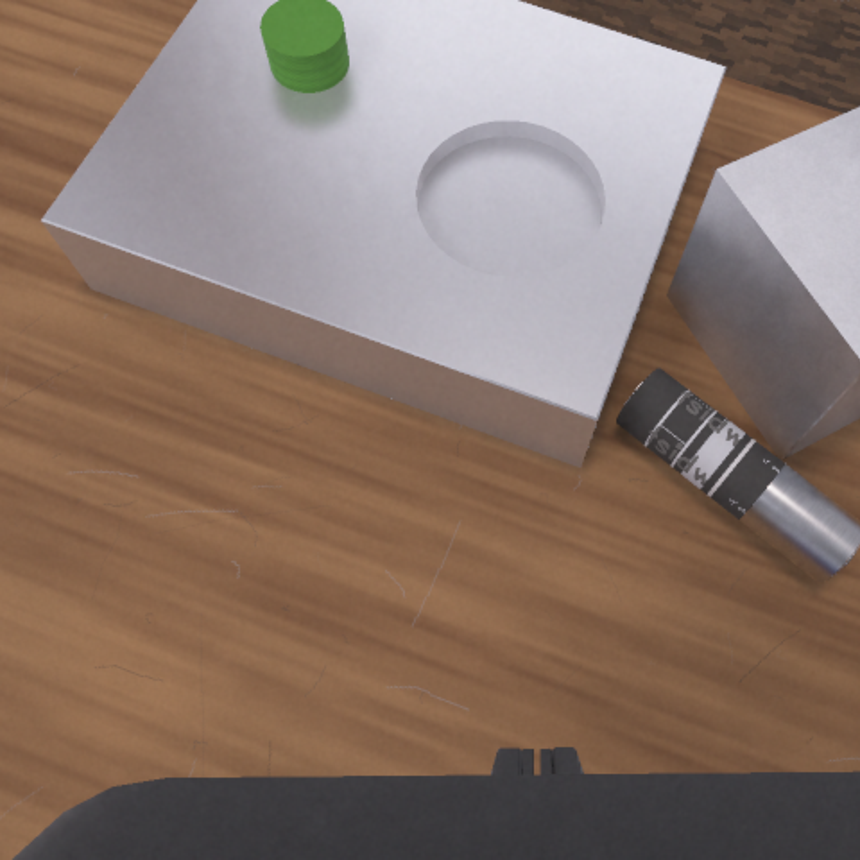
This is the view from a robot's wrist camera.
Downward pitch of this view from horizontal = 67 deg
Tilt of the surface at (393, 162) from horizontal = 0 deg
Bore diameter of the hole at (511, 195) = 0.05 meters
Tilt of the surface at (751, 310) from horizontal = 90 deg
